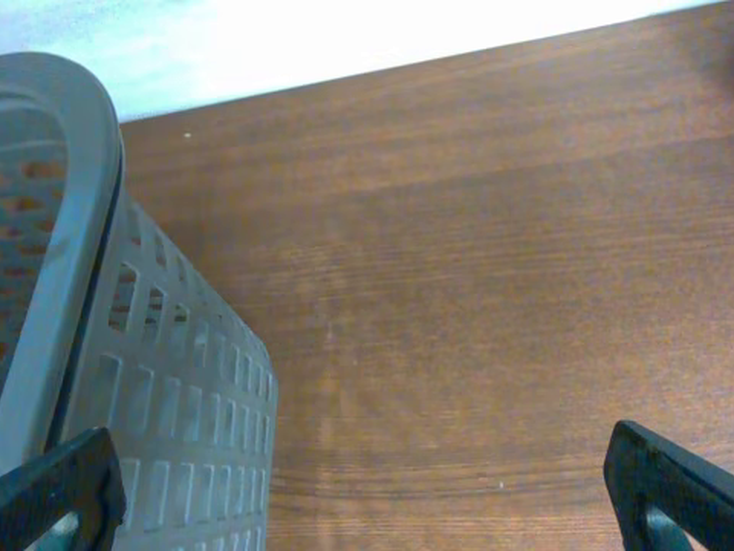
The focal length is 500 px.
For alignment with the grey basket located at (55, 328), the direction of travel is left.
The fingertips would draw level with the grey basket after a forward move of 2.0 inches.
